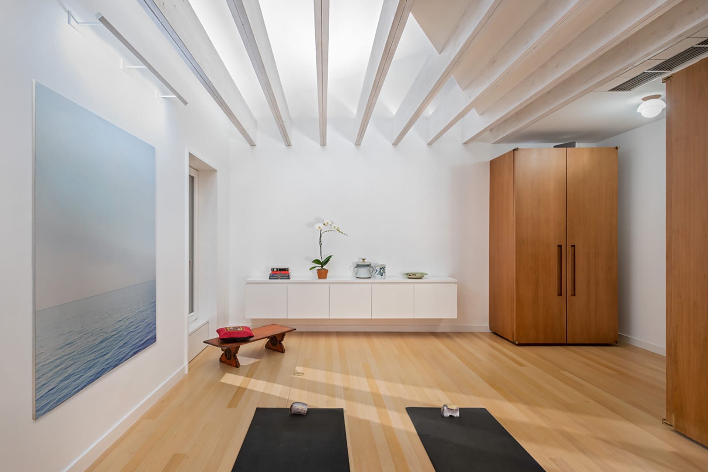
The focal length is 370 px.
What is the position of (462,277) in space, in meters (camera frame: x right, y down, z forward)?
(1.50, 0.58, 5.12)

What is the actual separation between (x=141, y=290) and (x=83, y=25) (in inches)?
63.9

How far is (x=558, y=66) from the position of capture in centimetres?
287

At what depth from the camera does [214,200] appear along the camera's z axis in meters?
4.51

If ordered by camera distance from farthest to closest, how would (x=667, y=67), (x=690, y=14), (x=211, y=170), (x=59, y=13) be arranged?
(x=211, y=170) > (x=667, y=67) > (x=690, y=14) > (x=59, y=13)

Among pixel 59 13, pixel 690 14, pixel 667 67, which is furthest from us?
pixel 667 67

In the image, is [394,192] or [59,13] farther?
[394,192]

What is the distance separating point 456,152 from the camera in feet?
16.8

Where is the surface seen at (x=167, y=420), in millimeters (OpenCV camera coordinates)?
(-1279, 1267, 2531)

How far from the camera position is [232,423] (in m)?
2.48

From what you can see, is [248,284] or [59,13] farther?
[248,284]

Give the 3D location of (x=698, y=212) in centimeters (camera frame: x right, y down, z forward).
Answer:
(216, -15, 230)

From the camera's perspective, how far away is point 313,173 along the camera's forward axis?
5.06 meters

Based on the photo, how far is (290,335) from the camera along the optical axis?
485 centimetres

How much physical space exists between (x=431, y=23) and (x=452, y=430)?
9.03ft

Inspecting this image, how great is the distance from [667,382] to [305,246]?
3.87 meters

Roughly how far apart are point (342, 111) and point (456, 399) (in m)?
3.77

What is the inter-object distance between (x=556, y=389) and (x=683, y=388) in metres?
0.89

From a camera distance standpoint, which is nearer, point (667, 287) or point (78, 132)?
point (78, 132)

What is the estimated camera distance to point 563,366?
368cm

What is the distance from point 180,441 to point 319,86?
8.97ft

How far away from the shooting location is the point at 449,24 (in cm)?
255

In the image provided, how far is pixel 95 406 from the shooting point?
2.07 metres
